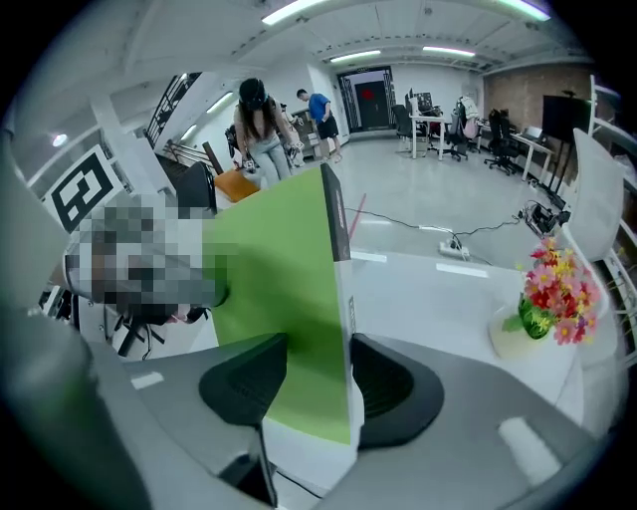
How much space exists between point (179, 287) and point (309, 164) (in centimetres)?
373.0

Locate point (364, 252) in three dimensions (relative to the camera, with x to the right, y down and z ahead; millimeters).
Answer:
(121, -18, 386)

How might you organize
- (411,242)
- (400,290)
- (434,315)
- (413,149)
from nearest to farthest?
(434,315), (400,290), (411,242), (413,149)

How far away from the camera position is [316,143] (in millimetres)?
3043

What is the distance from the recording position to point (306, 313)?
9.7 centimetres

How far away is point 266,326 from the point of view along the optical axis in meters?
0.11

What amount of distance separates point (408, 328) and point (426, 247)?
848 mm

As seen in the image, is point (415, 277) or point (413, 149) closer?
point (415, 277)

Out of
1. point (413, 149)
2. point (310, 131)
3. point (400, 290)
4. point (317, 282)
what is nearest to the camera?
point (317, 282)

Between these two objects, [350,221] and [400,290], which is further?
[350,221]

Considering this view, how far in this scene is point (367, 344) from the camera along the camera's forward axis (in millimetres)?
77

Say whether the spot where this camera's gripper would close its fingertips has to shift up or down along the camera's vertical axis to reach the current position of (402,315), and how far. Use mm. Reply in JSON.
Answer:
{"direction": "down", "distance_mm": 54}

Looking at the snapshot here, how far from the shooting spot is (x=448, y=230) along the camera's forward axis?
89.9cm

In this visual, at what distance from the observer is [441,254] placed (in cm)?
78.6

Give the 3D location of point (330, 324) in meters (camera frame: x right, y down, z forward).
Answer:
(0.008, 0.041, 0.092)

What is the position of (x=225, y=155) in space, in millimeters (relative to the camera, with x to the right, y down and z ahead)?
(-3204, -3560, 4068)

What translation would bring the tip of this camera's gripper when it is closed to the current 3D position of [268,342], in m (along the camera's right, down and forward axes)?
(-0.023, -0.004, -0.026)

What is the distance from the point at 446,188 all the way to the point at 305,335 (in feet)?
6.73

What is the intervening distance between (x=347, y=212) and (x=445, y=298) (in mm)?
1205

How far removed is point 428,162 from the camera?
191.0cm

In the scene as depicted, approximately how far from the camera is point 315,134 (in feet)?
9.52

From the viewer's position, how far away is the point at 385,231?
3.459 feet

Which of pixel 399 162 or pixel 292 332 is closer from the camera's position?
pixel 292 332

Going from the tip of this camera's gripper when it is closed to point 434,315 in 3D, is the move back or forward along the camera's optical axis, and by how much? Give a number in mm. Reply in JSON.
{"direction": "forward", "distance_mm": 129}

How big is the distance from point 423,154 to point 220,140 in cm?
579.5

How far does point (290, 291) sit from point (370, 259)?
305 millimetres

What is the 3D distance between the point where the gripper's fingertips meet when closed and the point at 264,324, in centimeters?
3.5
